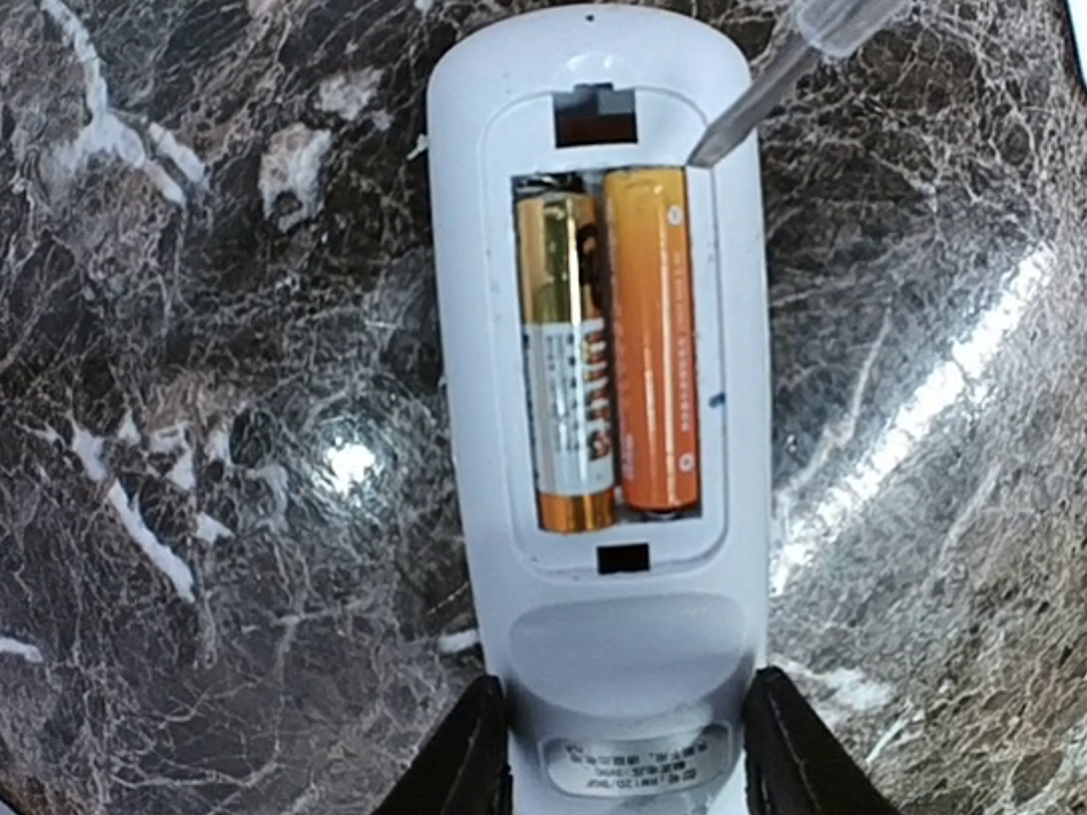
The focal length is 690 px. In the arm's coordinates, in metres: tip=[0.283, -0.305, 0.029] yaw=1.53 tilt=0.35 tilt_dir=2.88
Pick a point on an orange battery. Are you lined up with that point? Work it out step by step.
Orange battery: at (645, 203)
Spot straight below the gripper: (630, 702)
Error right in the image ≈ 0.002 m
Error up in the image ≈ 0.070 m
Image right, in the arm's axes = (cos(yaw), sin(yaw)) = (cos(1.53), sin(1.53)) = (0.041, 0.999)
Image up, in the arm's axes = (-sin(yaw), cos(yaw)) = (-0.999, 0.041)
Move = error right × image right + error up × image up = 0.002 × (0.041, 0.999) + 0.070 × (-0.999, 0.041) = (-0.070, 0.005) m
Goal = tip + move = (0.283, -0.305) + (-0.070, 0.005) = (0.213, -0.300) m
Distance to move = √((-0.070)² + 0.005²) = 0.070 m
Lined up (within 0.02 m)? 0.070 ≥ 0.02, so no
